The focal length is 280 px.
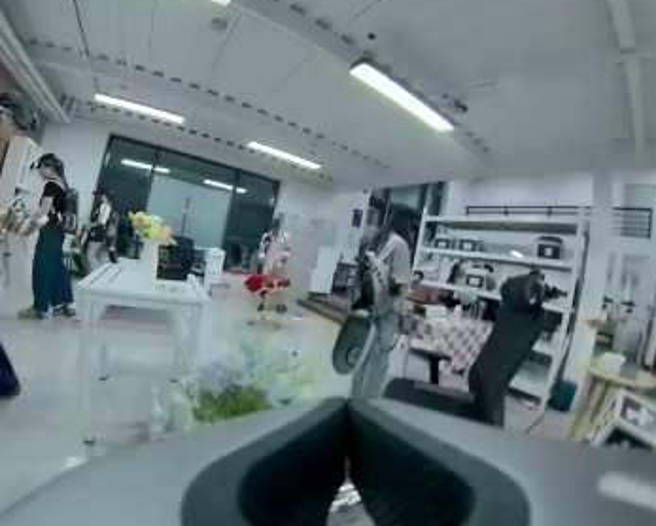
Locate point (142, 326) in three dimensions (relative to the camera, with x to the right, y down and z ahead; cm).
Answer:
(-92.6, 31.8, 127.5)

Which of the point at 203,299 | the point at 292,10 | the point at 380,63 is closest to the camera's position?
the point at 203,299

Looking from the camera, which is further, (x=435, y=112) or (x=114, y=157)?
(x=114, y=157)

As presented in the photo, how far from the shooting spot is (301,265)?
18.478 feet

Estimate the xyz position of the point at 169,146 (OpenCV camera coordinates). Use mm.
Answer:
(-2602, -1886, 4136)

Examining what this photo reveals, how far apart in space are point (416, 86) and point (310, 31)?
1178mm

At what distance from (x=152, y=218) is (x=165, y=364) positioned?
4.533 feet

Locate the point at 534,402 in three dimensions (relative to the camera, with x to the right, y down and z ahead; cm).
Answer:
(205.1, 141.2, 230.3)

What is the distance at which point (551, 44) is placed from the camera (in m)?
1.41

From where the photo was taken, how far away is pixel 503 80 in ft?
6.53

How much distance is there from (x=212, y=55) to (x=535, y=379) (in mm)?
4724

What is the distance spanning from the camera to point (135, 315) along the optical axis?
1381 millimetres

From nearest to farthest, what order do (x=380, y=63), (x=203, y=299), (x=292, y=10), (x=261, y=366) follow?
(x=261, y=366) < (x=203, y=299) < (x=292, y=10) < (x=380, y=63)

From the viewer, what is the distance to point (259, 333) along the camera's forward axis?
338.8 cm

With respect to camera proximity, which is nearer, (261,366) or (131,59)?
(261,366)

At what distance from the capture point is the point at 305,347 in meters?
3.23

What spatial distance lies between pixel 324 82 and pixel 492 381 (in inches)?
118.97

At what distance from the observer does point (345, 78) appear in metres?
2.57

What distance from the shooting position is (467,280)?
3.13 m

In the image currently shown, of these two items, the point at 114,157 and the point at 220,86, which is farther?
the point at 114,157

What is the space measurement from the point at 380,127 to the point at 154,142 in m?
3.59

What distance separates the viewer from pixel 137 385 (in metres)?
1.65

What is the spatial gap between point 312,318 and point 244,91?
3.49 metres
